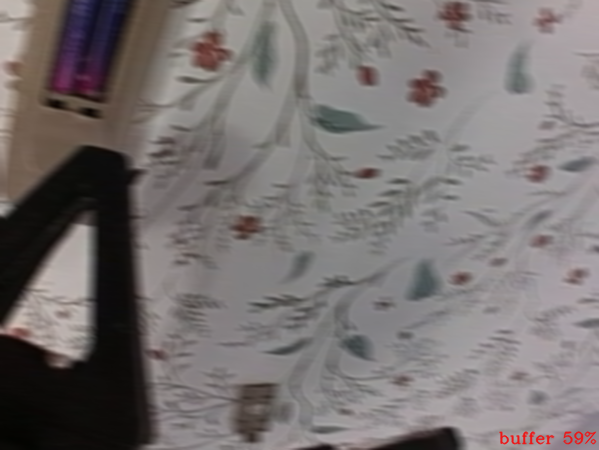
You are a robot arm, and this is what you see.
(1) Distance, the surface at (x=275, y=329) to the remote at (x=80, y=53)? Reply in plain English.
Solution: The vector from the surface at (x=275, y=329) to the remote at (x=80, y=53) has a length of 19.1 cm.
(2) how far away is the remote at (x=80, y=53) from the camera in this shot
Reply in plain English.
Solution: The remote at (x=80, y=53) sits 16.8 cm from the camera.
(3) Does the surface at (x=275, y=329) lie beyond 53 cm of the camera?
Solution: nope
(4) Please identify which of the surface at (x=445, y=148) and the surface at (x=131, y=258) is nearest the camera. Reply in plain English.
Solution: Of the surface at (x=445, y=148) and the surface at (x=131, y=258), the one in front from the camera's view is the surface at (x=131, y=258).
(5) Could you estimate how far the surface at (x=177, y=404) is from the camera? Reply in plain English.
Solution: The distance between the lens and the surface at (x=177, y=404) is 33.2 cm.
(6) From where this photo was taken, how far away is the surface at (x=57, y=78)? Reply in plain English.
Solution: The surface at (x=57, y=78) appears at a camera distance of 17.1 cm.
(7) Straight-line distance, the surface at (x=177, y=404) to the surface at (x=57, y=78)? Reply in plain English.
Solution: The surface at (x=57, y=78) lies at a distance from the surface at (x=177, y=404) of about 23.2 cm.
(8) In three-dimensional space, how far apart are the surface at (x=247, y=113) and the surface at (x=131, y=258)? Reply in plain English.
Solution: The surface at (x=247, y=113) and the surface at (x=131, y=258) sit about 11.1 cm from each other.
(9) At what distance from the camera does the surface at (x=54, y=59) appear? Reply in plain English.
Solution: The distance between the lens and the surface at (x=54, y=59) is 16.8 cm.
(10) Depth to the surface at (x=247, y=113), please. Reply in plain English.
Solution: The surface at (x=247, y=113) lies at roughly 22.1 cm from the camera.
